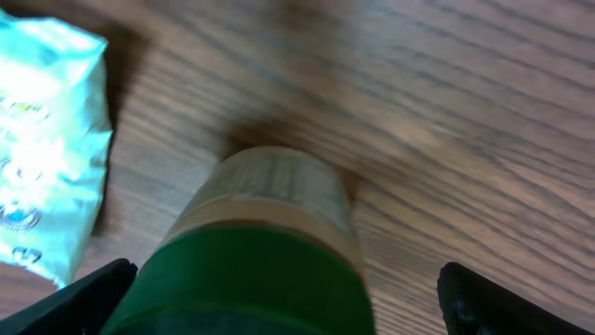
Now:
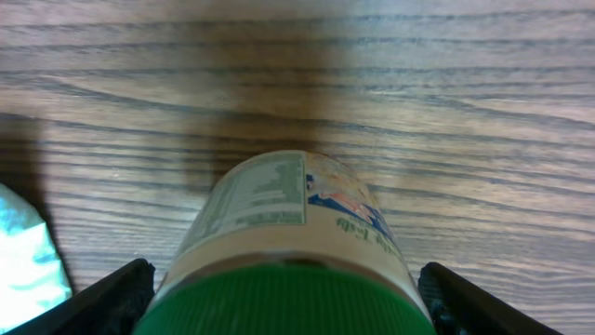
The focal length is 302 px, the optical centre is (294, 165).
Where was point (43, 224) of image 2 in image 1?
[110, 132]
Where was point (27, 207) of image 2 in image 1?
[106, 113]
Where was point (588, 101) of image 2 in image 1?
[586, 194]
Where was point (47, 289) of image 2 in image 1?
[85, 191]
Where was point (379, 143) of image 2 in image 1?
[422, 169]
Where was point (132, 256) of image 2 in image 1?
[172, 189]
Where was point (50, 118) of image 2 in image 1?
[161, 45]
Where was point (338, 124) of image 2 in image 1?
[398, 142]
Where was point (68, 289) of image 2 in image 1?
[100, 198]
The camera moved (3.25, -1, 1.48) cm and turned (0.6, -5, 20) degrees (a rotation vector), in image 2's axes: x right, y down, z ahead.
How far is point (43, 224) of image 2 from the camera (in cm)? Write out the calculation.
Match in image 1: (110, 132)
Lens distortion: small
Corrected for the turn = (110, 132) rotated by (-0.6, 5, -20) degrees = (144, 194)
Parallax in x = 144 - 43 = 101 px
Pixels from centre = 144 - 294 = -150 px
Depth = (focal length · move right - pixels from centre · move ahead) / parallax = (302 · 3.25 - (-150) · 1.48) / 101 = (981.5 - (-222)) / 101 = 1203.5 / 101 = 11.9 cm
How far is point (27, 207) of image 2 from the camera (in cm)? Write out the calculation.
Match in image 1: (106, 113)
Lens distortion: small
Corrected for the turn = (106, 113) rotated by (-0.6, 5, -20) degrees = (135, 178)
Parallax in x = 135 - 27 = 108 px
Pixels from centre = 135 - 294 = -159 px
Depth = (focal length · move right - pixels from centre · move ahead) / parallax = (302 · 3.25 - (-159) · 1.48) / 108 = (981.5 - (-235.32)) / 108 = 1216.82 / 108 = 11.3 cm
